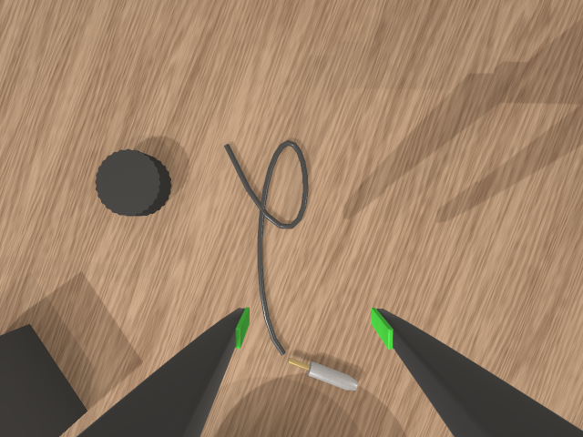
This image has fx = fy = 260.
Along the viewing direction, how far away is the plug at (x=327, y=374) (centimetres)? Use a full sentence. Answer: Seen from the camera, the plug at (x=327, y=374) lies at a depth of 19.8 cm.
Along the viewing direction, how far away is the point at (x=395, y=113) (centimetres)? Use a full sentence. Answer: Seen from the camera, the point at (x=395, y=113) lies at a depth of 20.4 cm.
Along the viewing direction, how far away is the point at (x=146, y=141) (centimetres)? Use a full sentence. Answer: Seen from the camera, the point at (x=146, y=141) lies at a depth of 21.3 cm.
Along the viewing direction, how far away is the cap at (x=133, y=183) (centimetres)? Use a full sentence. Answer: Seen from the camera, the cap at (x=133, y=183) lies at a depth of 19.6 cm.
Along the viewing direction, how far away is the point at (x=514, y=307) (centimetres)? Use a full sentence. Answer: Seen from the camera, the point at (x=514, y=307) lies at a depth of 20.1 cm.
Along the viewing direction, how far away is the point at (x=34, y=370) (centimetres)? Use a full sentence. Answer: Seen from the camera, the point at (x=34, y=370) lies at a depth of 20.1 cm.
